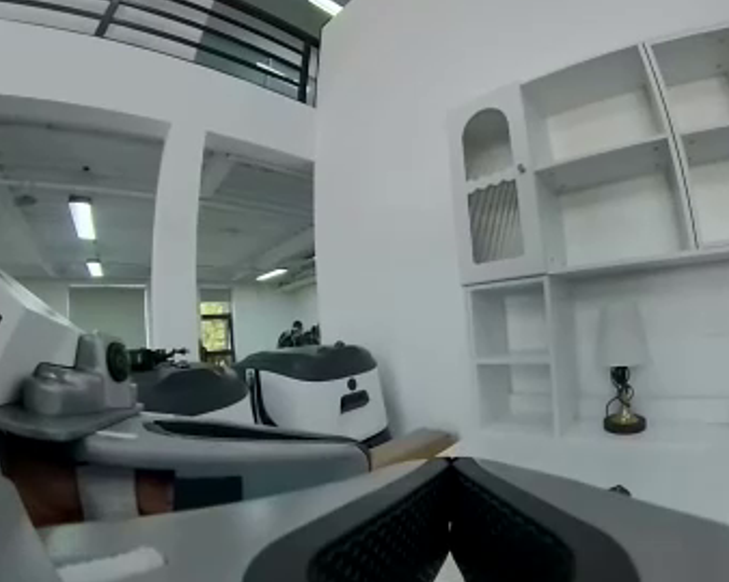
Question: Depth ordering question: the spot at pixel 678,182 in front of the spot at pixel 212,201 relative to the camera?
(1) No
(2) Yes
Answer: 2

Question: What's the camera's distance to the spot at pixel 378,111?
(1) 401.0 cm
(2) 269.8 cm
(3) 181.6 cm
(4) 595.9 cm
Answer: 3

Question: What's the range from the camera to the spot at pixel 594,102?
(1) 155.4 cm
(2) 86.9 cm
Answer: 2

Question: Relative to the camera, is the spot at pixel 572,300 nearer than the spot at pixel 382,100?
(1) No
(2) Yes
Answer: 2

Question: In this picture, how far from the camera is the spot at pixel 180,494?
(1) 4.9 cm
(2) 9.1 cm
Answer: 2

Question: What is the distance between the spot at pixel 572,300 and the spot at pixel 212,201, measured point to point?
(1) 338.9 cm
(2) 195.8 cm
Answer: 1

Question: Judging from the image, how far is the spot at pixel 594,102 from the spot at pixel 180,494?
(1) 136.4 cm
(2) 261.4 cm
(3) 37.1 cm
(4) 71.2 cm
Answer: 1

